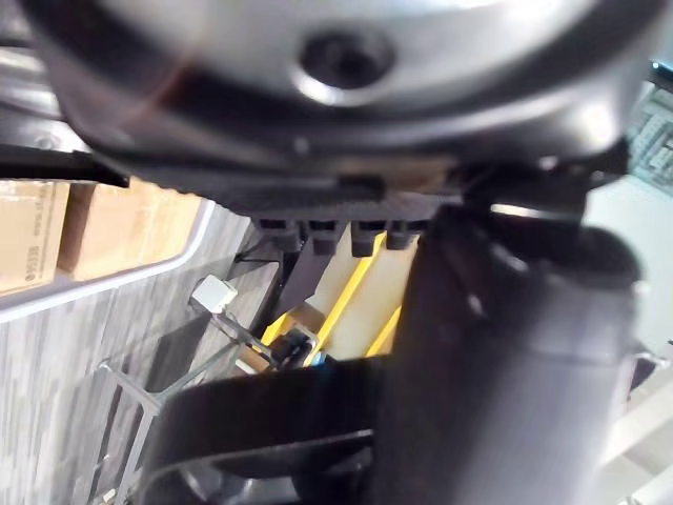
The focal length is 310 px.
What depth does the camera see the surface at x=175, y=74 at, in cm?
4.6

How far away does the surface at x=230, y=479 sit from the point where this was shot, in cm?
7.6

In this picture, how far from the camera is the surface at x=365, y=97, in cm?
4.6

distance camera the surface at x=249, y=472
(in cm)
7.6

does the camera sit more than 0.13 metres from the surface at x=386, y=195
no

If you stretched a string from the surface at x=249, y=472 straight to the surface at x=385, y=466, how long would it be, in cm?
3.5

